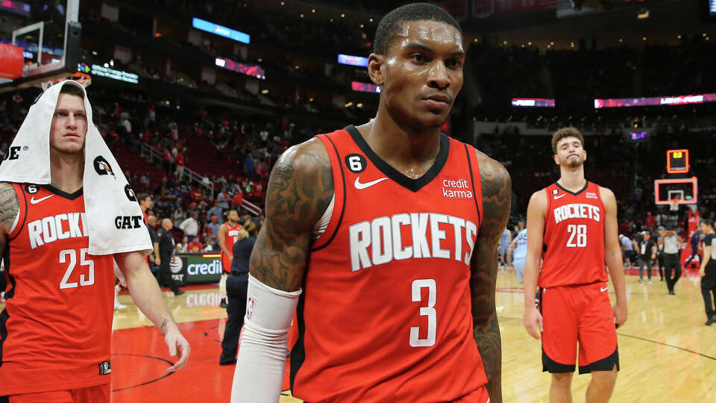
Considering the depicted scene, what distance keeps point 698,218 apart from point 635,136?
16093 millimetres

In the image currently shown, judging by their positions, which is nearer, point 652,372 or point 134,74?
point 652,372

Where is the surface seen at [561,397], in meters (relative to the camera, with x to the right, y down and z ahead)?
(1.50, 1.45, 4.14)

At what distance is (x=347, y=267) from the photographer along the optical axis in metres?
1.60

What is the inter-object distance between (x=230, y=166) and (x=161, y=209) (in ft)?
28.5

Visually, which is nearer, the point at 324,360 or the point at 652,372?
the point at 324,360

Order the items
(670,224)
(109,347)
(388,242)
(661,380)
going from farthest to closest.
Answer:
(670,224) → (661,380) → (109,347) → (388,242)

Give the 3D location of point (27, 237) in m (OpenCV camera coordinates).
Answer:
(-1.46, 0.16, 2.48)

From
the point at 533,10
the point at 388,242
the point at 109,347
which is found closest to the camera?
the point at 388,242

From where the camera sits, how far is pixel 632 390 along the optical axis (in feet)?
17.8

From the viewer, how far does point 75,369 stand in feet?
7.93

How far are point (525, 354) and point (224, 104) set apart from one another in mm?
27205

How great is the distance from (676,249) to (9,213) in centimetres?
1402

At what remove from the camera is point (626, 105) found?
35.8m

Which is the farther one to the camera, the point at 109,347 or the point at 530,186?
the point at 530,186

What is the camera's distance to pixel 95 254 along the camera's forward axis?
2.61 meters

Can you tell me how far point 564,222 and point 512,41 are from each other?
36826 mm

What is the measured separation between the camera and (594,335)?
402cm

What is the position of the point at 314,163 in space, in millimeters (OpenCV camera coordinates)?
(-126, -108, 1610)

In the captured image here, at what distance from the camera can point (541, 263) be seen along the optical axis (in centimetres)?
484

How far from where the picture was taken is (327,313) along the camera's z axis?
5.32 ft

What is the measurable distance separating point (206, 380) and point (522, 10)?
30.1m

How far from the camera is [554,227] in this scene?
430cm
